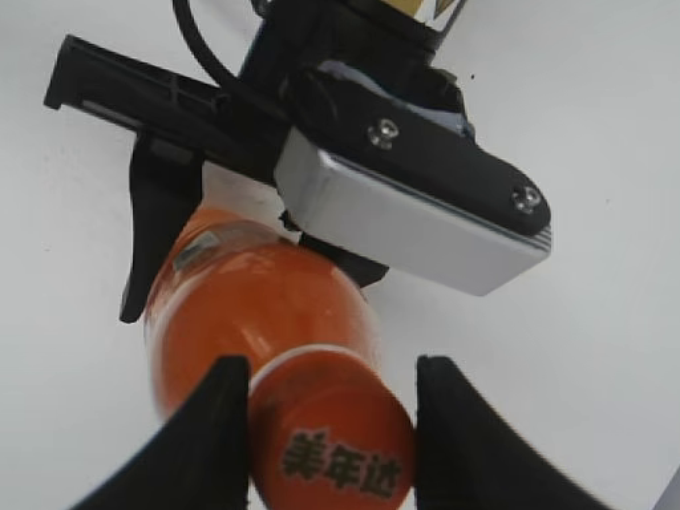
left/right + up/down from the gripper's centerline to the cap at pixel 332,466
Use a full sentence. The planar move that aligns the end effector with the cap at pixel 332,466 is 0.1 centimeters left and 0.6 centimeters down.
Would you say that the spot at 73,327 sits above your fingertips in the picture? Yes.
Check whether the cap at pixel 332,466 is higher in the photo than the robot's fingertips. No.
